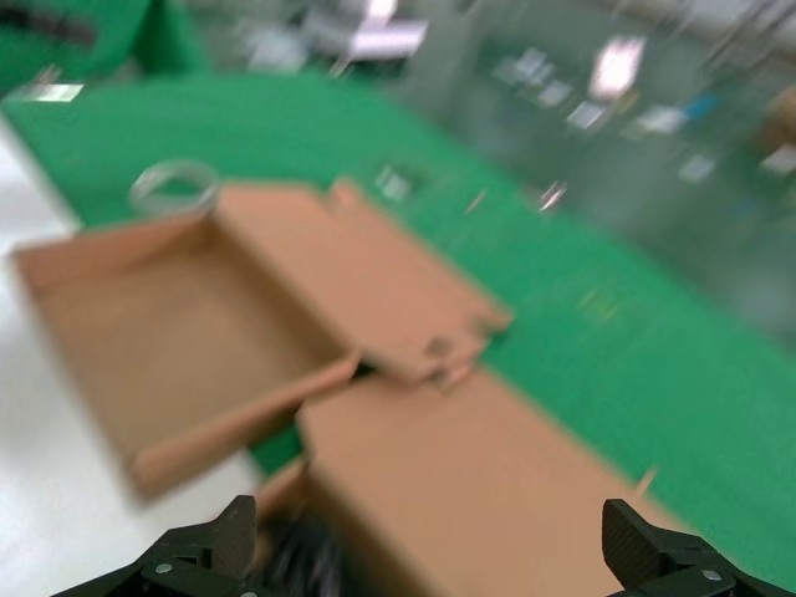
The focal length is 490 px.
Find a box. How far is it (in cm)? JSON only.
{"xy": [197, 323], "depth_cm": 45.0}
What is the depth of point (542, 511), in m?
0.358
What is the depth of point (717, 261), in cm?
218.1
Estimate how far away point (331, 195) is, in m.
0.657
